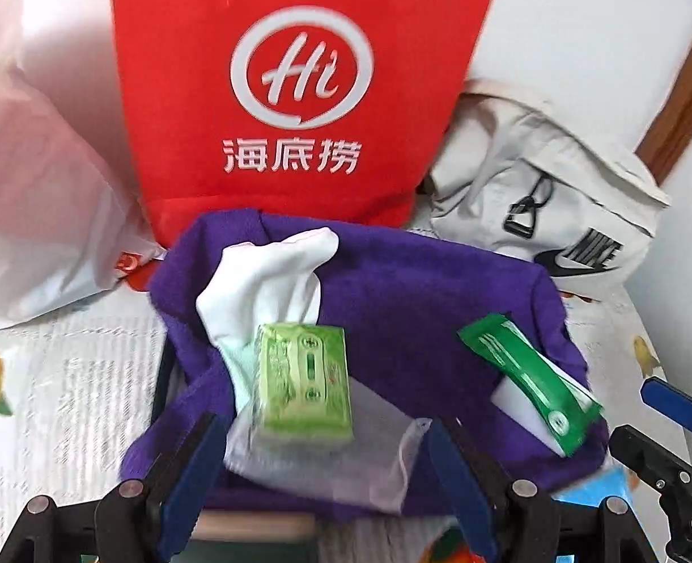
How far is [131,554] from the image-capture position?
4.2 cm

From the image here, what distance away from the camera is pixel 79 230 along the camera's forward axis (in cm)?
18.8

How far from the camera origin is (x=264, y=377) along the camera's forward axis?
0.587 ft

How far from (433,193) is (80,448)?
0.36 metres

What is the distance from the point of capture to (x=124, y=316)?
0.22m

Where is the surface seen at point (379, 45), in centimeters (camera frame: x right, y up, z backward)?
(2.2, 14.6, -17.8)

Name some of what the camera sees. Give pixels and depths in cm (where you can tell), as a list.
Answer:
- white sock [266,286]: 20.6 cm
- mesh pouch [368,462]
- worktop [50,388]: 17.3 cm
- red bag [288,76]: 18.4 cm

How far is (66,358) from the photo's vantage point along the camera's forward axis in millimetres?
190

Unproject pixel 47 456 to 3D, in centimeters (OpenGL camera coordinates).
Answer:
(-19.9, -10.8, -14.5)

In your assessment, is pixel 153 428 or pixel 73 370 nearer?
pixel 153 428

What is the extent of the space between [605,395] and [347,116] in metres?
0.36

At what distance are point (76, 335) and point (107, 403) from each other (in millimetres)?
65

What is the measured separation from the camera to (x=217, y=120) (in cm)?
19.8

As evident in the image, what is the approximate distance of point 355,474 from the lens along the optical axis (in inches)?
6.57

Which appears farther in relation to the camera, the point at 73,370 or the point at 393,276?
the point at 393,276

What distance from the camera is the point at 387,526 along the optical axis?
17.7 cm

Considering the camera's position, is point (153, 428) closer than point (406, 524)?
Yes

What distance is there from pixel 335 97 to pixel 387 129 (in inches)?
1.83
